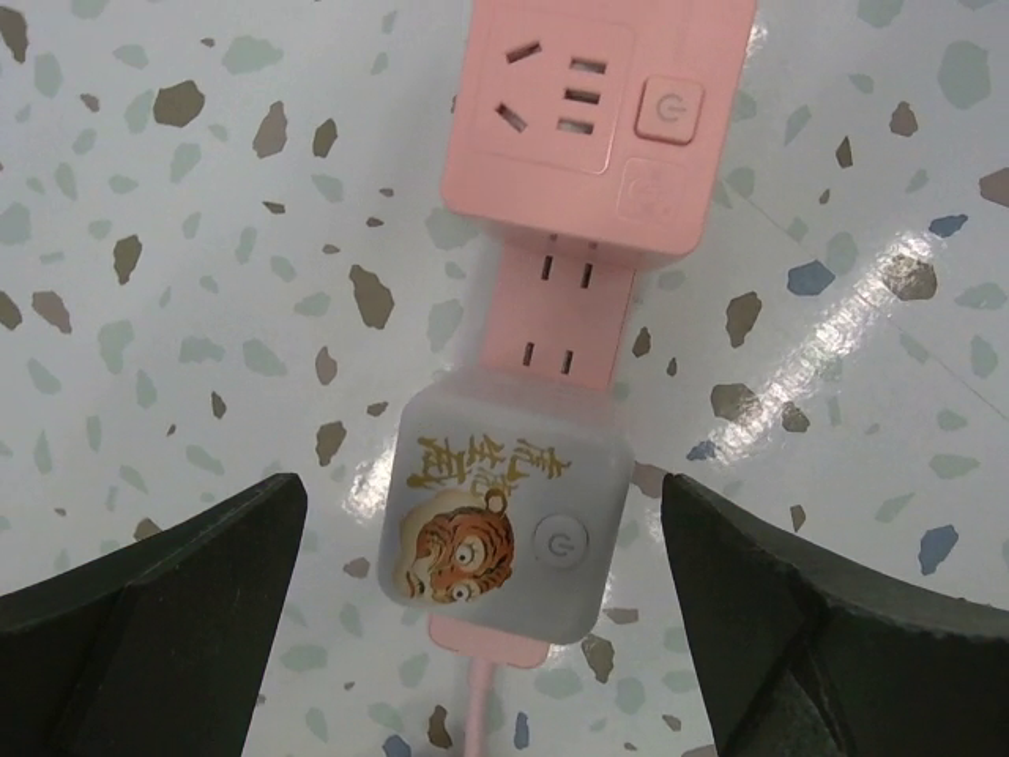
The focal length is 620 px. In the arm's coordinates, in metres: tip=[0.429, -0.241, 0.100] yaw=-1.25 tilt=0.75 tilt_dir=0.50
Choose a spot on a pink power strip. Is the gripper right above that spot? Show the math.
Pink power strip: pixel (587, 145)
Where the gripper would land: (480, 485)
Gap right in the image ≈ 0.025 m
Gap up in the image ≈ 0.075 m
Image right, in the arm's axes = (cos(yaw), sin(yaw)) = (cos(-1.25), sin(-1.25)) = (0.315, -0.949)
Image up, in the arm's axes = (-sin(yaw), cos(yaw)) = (0.949, 0.315)
Move = gap right × image right + gap up × image up = 0.025 × (0.315, -0.949) + 0.075 × (0.949, 0.315) = (0.079, 0.000) m
Target = tip + move = (0.429, -0.241) + (0.079, 0.000) = (0.508, -0.241) m
Distance to move = √(0.079² + 0.000²) = 0.079 m
Lined up (within 0.02 m)? 0.079 ≥ 0.02, so no
